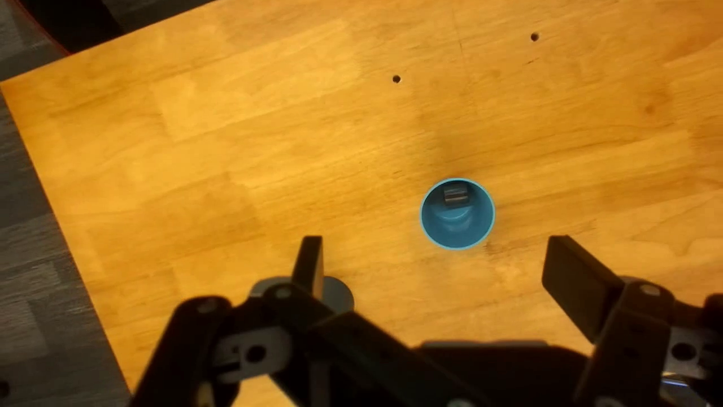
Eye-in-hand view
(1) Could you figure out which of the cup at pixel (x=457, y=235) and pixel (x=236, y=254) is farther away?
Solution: pixel (x=236, y=254)
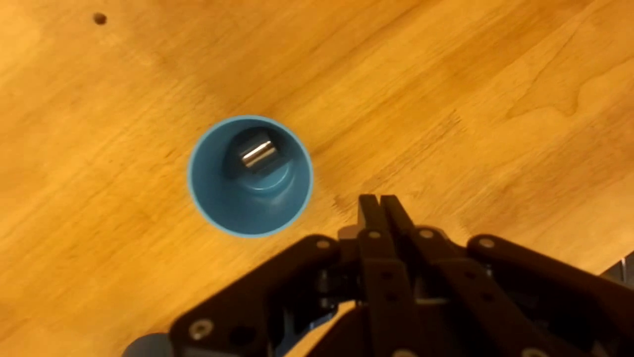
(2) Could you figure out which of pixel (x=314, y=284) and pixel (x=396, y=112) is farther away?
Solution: pixel (x=396, y=112)
